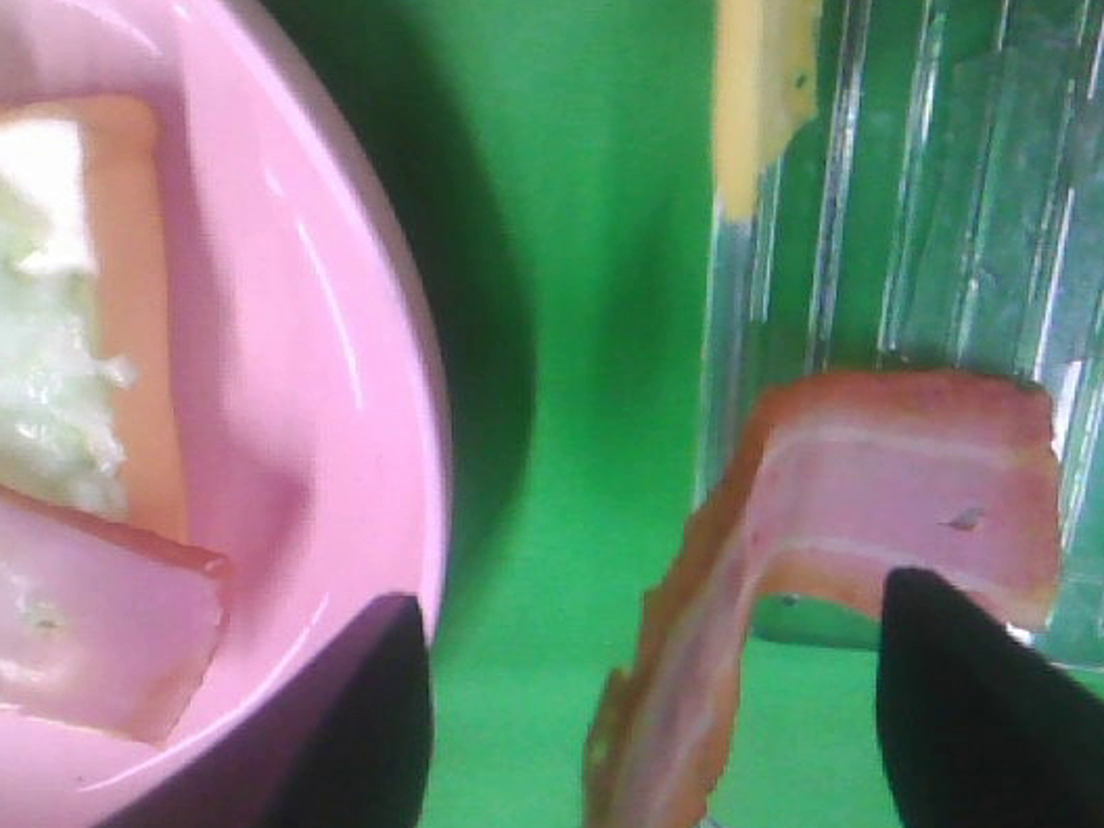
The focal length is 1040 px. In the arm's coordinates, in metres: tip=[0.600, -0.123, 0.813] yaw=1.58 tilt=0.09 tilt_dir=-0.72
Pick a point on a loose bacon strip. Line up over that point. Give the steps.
Loose bacon strip: at (904, 488)
Going straight down, the gripper lands at: (634, 657)
Error right in the picture ≈ 0.044 m
Error up in the picture ≈ -0.011 m (measured parallel to the ground, though from here the point appears above the landing spot)
Picture right, in the arm's axes = (cos(yaw), sin(yaw)) = (cos(1.58), sin(1.58)) = (-0.009, 1.000)
Picture up, in the arm's axes = (-sin(yaw), cos(yaw)) = (-1.000, -0.009)
Move = error right · picture right + error up · picture up = 0.044 · (-0.009, 1.000) + (-0.011) · (-1.000, -0.009) = (0.011, 0.044) m
New position = tip + move = (0.600, -0.123) + (0.011, 0.044) = (0.611, -0.079) m
Distance to move = √(0.011² + 0.044²) = 0.045 m
Lined up before moving (within 0.02 m)? 0.045 ≥ 0.02, so no
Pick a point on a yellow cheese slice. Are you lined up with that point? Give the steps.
Yellow cheese slice: at (770, 51)
Going straight down, the gripper lands at: (634, 657)
Error right in the picture ≈ 0.012 m
Error up in the picture ≈ 0.067 m
Picture right, in the arm's axes = (cos(yaw), sin(yaw)) = (cos(1.58), sin(1.58)) = (-0.009, 1.000)
Picture up, in the arm's axes = (-sin(yaw), cos(yaw)) = (-1.000, -0.009)
Move = error right · picture right + error up · picture up = 0.012 · (-0.009, 1.000) + 0.067 · (-1.000, -0.009) = (-0.067, 0.011) m
New position = tip + move = (0.600, -0.123) + (-0.067, 0.011) = (0.533, -0.112) m
Distance to move = √((-0.067)² + 0.011²) = 0.068 m
Lined up (within 0.02 m)? 0.068 ≥ 0.02, so no
